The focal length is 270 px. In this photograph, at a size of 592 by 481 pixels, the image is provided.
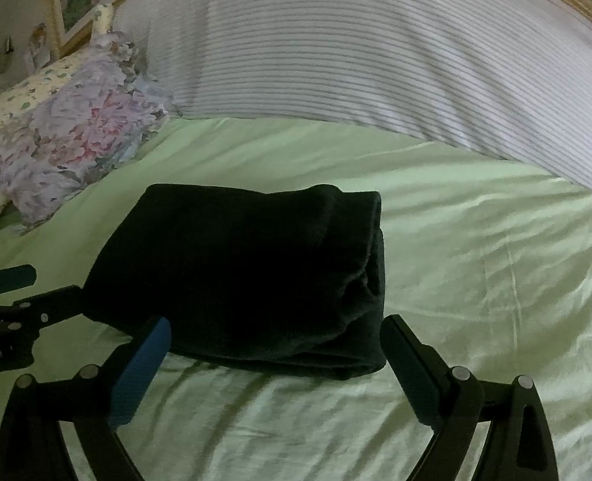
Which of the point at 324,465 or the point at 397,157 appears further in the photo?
the point at 397,157

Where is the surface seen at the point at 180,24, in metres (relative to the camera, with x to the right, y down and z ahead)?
(-0.198, -0.393, 0.328)

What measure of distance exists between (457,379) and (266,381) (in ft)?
0.438

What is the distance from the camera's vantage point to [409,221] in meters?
0.267

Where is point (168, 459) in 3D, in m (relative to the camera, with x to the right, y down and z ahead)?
(-0.083, 0.150, 0.119)

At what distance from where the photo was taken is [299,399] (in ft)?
0.511

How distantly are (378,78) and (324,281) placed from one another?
1.074 feet

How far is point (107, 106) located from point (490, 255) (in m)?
0.644

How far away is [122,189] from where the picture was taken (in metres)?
0.336

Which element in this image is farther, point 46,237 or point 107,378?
point 46,237

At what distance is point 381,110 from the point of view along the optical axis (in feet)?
1.153

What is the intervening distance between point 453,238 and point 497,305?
3.45 inches

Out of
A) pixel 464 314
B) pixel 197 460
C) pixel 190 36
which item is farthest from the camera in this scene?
pixel 190 36

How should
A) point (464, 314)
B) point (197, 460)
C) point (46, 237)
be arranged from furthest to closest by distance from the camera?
point (46, 237) > point (464, 314) > point (197, 460)

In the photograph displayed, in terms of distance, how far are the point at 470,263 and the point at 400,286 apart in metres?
0.086

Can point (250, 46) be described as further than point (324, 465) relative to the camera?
Yes

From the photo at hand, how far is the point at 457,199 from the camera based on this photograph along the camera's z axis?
0.917 feet

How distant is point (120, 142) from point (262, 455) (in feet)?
1.785

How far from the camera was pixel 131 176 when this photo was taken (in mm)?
355

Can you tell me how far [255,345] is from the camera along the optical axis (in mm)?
140

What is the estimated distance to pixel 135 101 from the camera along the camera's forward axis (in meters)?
0.418

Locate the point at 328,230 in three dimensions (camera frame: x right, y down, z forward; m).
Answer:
(0.020, -0.006, 0.163)

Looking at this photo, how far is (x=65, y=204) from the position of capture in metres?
0.323
